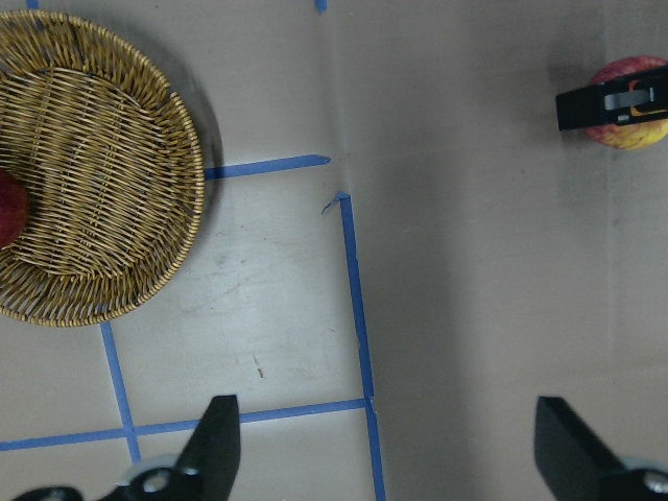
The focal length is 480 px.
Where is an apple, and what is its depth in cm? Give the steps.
Position in the image: (13, 192)
Endpoints: (14, 177), (14, 241)
Apparent size = 241 - 177 = 64 px
True size ≈ 5.2 cm
Depth = focal length · true size / apparent size = 480 · 5.2 / 64 = 39.0 cm
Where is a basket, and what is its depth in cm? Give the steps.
Position in the image: (98, 136)
Endpoints: (102, 27), (102, 320)
Apparent size = 320 - 27 = 293 px
True size ≈ 23.2 cm
Depth = focal length · true size / apparent size = 480 · 23.2 / 293 = 38.0 cm
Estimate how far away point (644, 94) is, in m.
0.303
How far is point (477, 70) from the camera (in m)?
0.413
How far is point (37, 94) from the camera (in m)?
0.403
